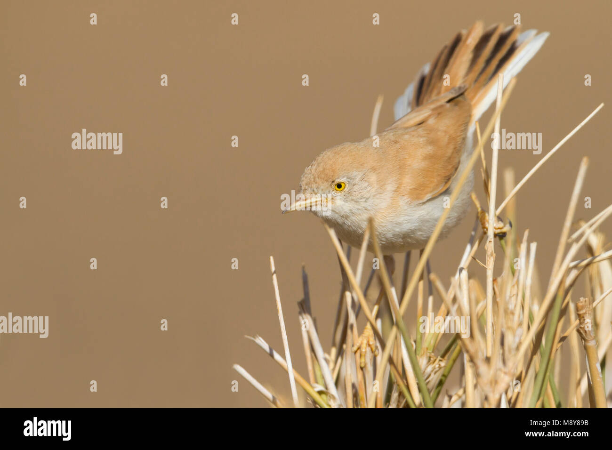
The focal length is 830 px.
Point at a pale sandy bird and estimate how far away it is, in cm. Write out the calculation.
Position in the image: (416, 151)
Opposite edges: (353, 349), (512, 26)
Span in the image = sqrt((512 - 353)^2 + (349 - 26)^2) = 360 px
Real span ≈ 11.3 cm
Distance = focal length * real span / span in the image = 830 * 11.3 / 360 = 26.1 cm
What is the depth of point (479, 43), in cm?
31.3
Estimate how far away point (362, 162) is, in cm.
24.4
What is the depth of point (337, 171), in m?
0.237
